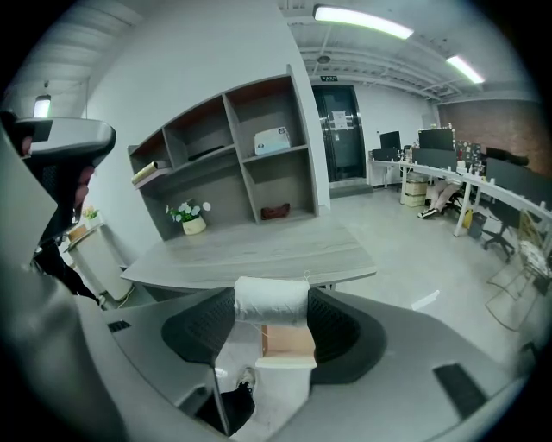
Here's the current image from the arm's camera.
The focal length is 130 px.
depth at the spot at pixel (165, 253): 35.6 centimetres
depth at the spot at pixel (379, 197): 152.1 centimetres
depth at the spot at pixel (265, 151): 31.7 centimetres
